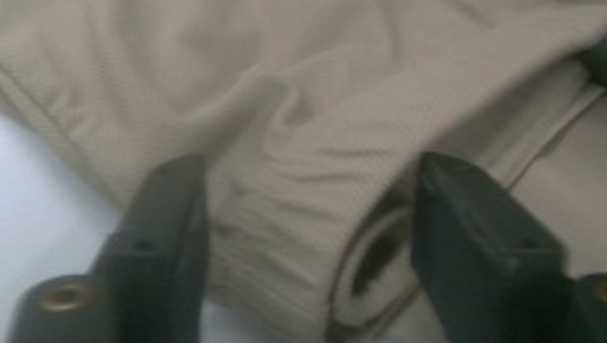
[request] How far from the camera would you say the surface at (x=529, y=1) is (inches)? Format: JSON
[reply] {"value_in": 6.6}
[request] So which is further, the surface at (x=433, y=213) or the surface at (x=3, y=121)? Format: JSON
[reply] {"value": "surface at (x=3, y=121)"}
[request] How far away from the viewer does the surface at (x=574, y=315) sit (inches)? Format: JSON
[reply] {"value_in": 2.7}
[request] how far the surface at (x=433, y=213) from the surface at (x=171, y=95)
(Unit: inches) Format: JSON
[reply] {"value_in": 2.6}
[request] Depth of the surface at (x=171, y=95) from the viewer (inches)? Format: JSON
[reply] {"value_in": 5.0}
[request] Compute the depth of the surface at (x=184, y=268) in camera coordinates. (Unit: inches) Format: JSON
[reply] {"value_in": 3.0}
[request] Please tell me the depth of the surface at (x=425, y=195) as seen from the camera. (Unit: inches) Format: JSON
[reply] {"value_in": 3.6}
